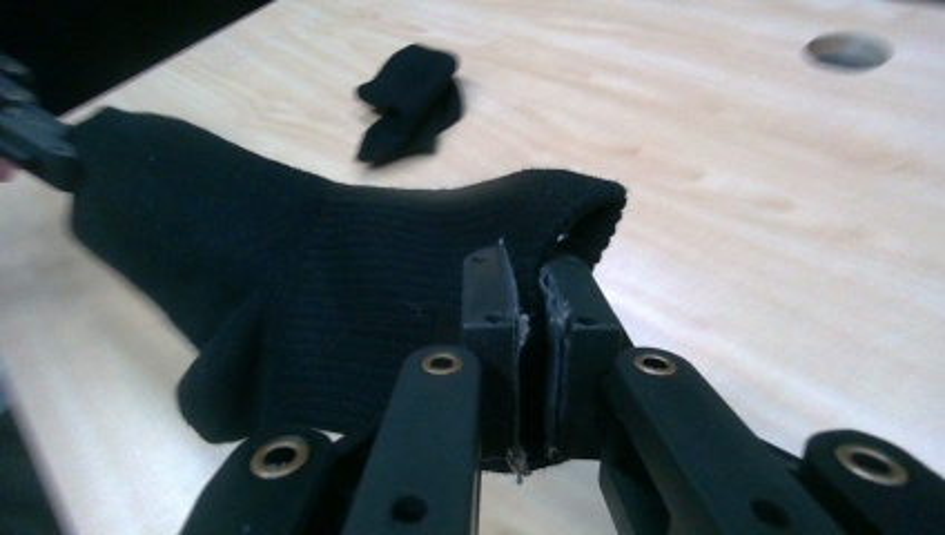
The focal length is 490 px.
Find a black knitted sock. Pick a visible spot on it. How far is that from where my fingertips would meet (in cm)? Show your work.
Where the fingertips would meet: pixel (510, 295), depth ≈ 11.2 cm
Black knitted sock: pixel (411, 92), depth ≈ 34.2 cm
Ahead = object depth − fingertip depth = 34.2 − 11.2 = 23.0 cm
Right of the fingertips ≈ -5.2 cm
Down from the fingertips ≈ -13.0 cm
Distance = √(ahead² + right² + down²) = √(23.0² + (-5.2)² + (-13.0)²) = 26.9 cm
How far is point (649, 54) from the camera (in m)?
0.375
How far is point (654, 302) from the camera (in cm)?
24.1
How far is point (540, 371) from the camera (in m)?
0.088
